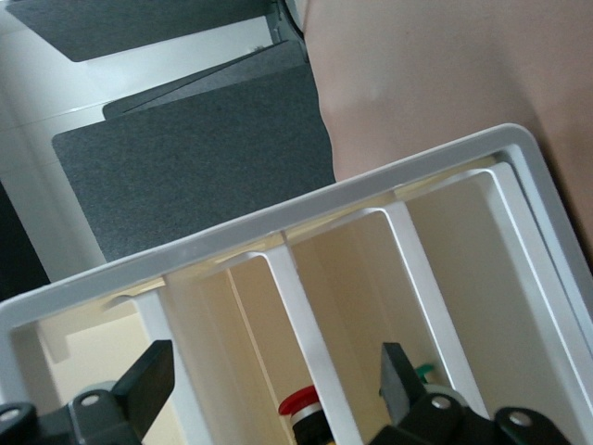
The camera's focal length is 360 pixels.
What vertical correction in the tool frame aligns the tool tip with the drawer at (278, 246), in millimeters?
It's 51 millimeters up.
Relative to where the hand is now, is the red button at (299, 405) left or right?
right
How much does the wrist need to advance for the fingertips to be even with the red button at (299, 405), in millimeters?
About 75 millimeters along the axis.
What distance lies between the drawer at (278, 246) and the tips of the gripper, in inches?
Around 2.2 inches to the drawer at (278, 246).
